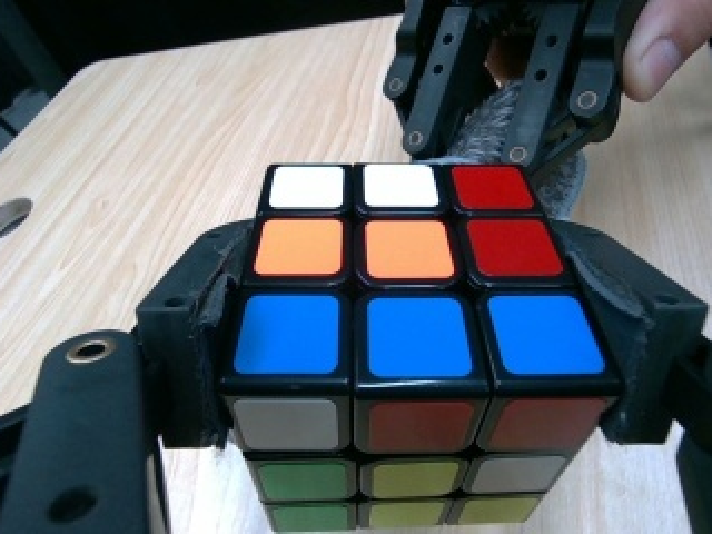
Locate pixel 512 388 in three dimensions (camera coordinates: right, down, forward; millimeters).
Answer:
(24, 18, 73)

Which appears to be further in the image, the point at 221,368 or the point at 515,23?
the point at 515,23

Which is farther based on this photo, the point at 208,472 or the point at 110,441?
the point at 208,472

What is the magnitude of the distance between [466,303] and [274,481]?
49 mm

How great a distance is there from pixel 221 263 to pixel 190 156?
0.326 metres

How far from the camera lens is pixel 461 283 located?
86 millimetres

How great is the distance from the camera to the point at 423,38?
161 millimetres

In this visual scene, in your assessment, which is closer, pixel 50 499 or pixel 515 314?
pixel 50 499

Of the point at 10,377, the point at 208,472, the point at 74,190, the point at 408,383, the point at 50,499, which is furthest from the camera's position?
the point at 74,190

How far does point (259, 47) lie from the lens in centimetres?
47.5

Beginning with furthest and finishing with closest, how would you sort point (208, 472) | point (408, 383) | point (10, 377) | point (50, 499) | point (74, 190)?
point (74, 190) > point (10, 377) > point (208, 472) > point (408, 383) > point (50, 499)

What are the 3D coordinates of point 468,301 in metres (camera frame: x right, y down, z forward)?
(0.020, 0.006, 0.084)

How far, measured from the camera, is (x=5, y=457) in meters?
0.068

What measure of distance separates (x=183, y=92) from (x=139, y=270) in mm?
221

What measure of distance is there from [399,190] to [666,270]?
0.179 m

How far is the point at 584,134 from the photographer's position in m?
0.139

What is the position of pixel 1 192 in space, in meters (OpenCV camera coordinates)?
(-0.311, -0.065, 0.425)

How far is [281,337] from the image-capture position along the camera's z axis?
0.078m

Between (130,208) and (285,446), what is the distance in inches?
12.83

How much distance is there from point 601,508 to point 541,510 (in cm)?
2.1

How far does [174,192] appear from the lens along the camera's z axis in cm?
35.7

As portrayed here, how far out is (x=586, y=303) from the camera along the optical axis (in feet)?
0.271

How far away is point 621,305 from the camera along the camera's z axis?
0.246ft
